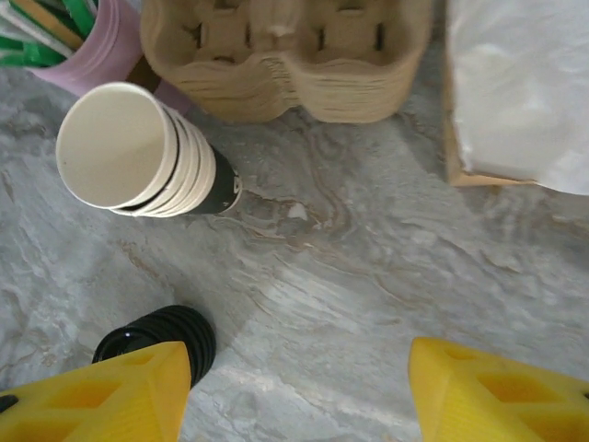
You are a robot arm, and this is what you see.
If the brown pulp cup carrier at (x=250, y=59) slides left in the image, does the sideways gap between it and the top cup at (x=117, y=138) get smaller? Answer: yes
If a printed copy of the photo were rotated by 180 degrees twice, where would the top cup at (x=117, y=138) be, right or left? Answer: left
